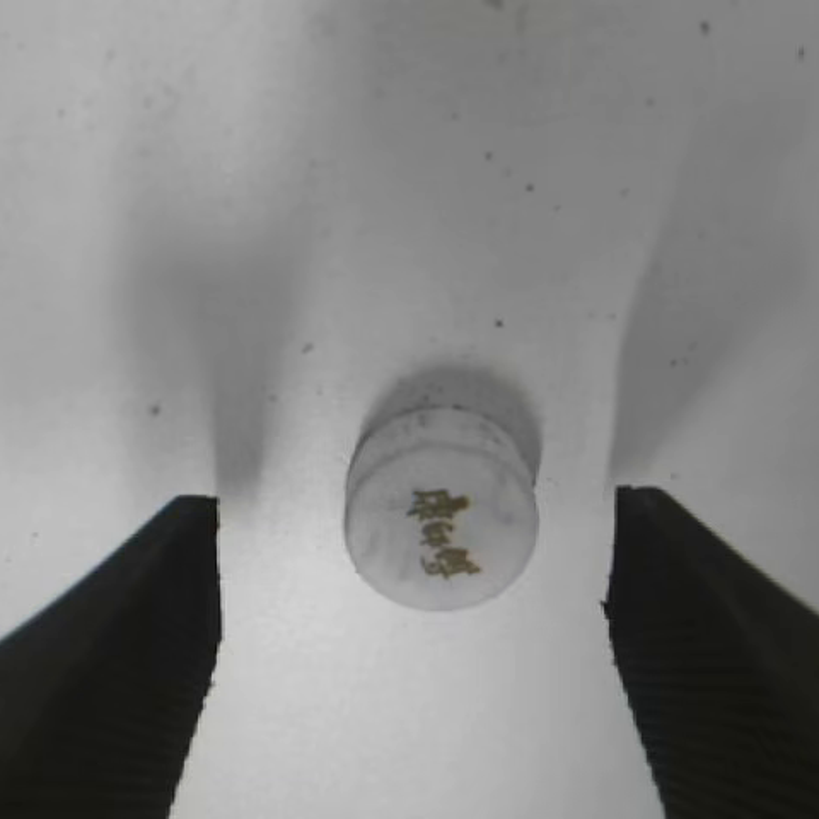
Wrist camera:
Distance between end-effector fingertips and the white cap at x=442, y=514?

0.7 centimetres

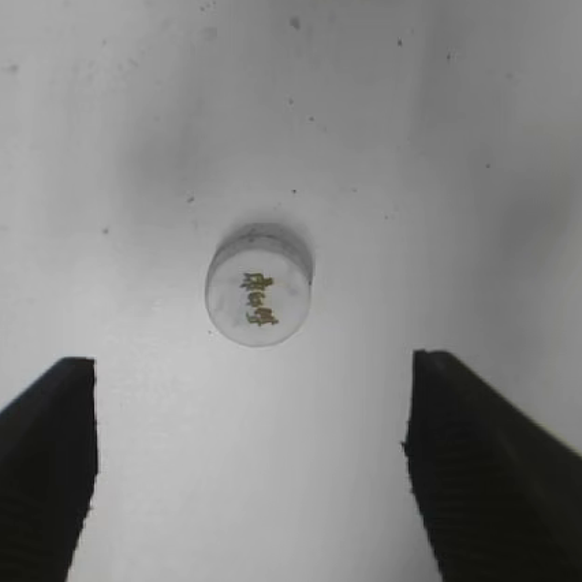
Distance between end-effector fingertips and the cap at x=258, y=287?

6.0 centimetres

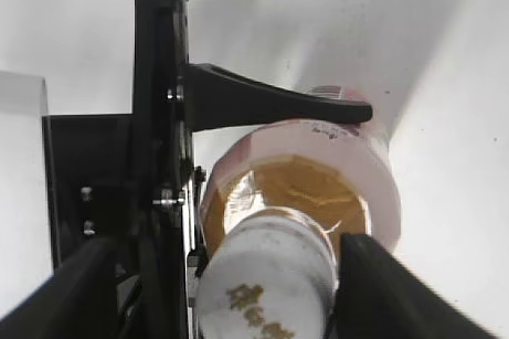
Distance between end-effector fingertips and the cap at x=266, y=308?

1.2 centimetres

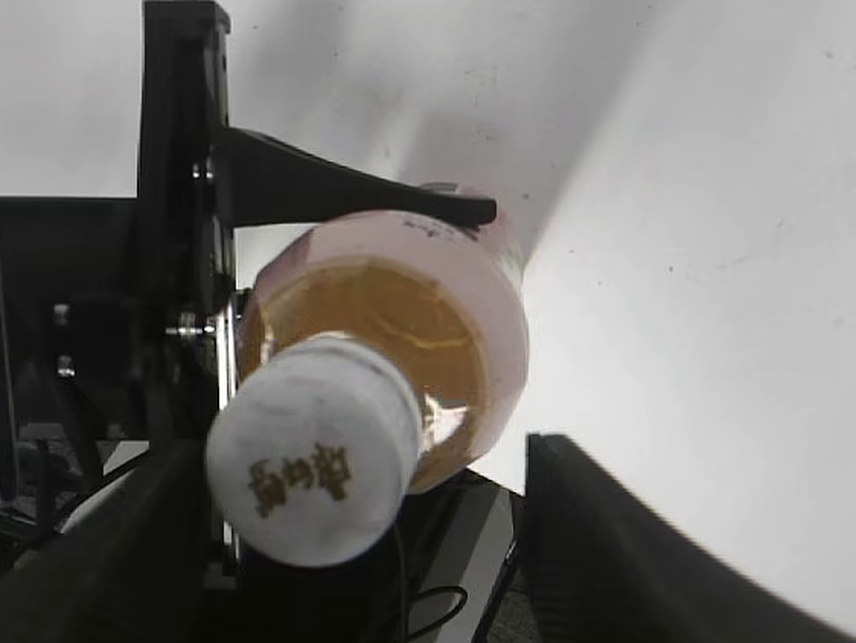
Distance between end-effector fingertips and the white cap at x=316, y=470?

2.1 centimetres

